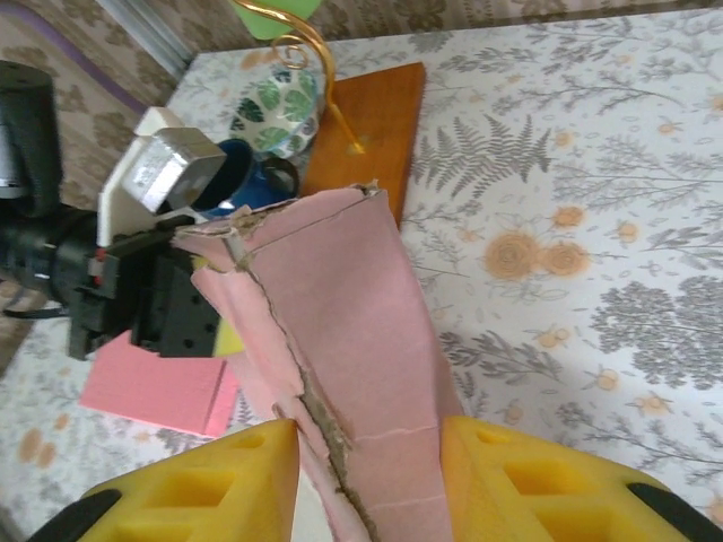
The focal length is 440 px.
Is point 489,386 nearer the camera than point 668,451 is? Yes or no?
No

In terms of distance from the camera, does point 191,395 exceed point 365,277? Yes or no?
Yes

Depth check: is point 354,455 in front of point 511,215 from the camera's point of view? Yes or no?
Yes

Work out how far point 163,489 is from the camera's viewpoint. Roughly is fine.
0.07 metres

